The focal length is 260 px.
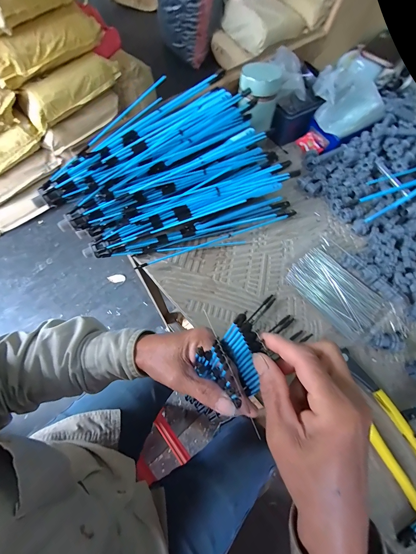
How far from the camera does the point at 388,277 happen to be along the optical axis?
36.2cm

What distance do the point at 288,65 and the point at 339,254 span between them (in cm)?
32.5

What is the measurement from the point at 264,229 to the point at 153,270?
185mm

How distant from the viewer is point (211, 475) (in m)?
0.431

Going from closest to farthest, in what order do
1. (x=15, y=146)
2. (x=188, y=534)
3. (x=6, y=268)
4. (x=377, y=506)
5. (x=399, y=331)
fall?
(x=377, y=506) < (x=399, y=331) < (x=188, y=534) < (x=15, y=146) < (x=6, y=268)

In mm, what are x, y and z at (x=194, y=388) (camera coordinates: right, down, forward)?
(-12, 100, 232)

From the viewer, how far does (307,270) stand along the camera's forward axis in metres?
0.381

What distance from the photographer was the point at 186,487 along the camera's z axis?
1.422 ft

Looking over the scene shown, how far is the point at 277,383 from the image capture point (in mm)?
190

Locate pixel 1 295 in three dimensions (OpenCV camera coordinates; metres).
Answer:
(-0.904, 0.081, 1.134)

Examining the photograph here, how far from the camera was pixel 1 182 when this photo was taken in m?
1.094

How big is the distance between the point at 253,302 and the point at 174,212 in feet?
0.553

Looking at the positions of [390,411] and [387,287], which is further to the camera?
[387,287]

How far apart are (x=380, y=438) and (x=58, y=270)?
127.9cm

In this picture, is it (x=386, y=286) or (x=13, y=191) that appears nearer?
(x=386, y=286)

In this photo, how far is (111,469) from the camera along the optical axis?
0.369 m

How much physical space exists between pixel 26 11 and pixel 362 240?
4.014 feet

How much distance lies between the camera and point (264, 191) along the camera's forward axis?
390 millimetres

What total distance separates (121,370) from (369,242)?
0.386m

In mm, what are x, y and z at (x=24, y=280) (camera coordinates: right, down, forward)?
(-827, 14, 1168)

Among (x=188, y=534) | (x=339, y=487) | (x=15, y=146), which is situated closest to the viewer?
(x=339, y=487)

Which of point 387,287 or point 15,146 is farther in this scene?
point 15,146

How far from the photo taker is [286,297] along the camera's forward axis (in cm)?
36.4
